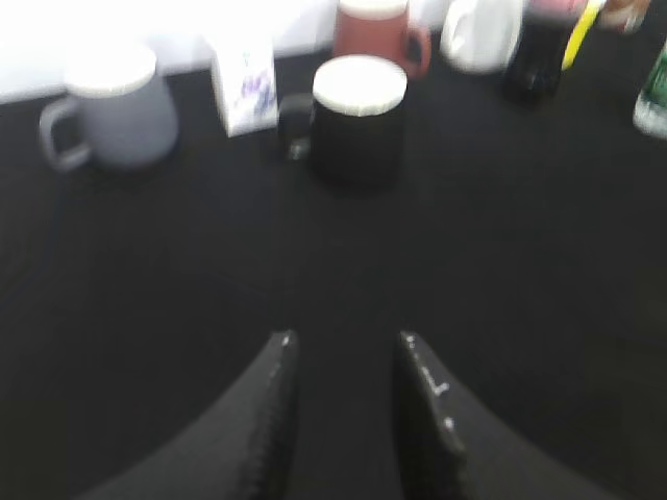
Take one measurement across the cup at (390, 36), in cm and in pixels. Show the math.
Real span ≈ 10.7 cm
Edge pixels: (336, 30), (430, 41)
Span in the image = sqrt((430 - 336)^2 + (41 - 30)^2) = 95 px
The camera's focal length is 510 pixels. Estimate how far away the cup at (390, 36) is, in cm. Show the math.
Depth = focal length * real span / span in the image = 510 * 10.7 / 95 = 57.4 cm
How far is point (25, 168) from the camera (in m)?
0.48
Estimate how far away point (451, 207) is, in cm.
45.1
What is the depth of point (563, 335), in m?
0.36
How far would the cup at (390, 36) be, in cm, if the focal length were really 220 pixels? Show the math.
Depth = focal length * real span / span in the image = 220 * 10.7 / 95 = 24.8 cm
